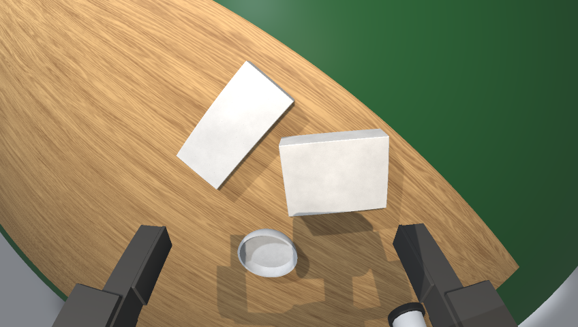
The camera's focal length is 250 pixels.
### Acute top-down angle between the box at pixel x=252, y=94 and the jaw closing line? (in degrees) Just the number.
49

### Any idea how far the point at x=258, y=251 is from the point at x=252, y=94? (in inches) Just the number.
10.2

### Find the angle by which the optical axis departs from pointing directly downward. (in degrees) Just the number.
22

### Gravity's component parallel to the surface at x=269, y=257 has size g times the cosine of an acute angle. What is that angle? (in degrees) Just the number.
90

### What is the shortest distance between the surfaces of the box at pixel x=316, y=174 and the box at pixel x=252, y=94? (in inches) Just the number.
0.8

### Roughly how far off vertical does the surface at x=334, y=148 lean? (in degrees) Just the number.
90

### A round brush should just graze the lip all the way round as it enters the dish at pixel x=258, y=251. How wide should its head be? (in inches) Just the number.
3.6

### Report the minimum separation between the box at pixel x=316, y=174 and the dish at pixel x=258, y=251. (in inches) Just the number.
2.0

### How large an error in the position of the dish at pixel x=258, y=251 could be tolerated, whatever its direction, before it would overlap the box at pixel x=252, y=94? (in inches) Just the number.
3.6

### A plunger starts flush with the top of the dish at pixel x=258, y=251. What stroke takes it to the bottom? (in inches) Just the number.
0.7

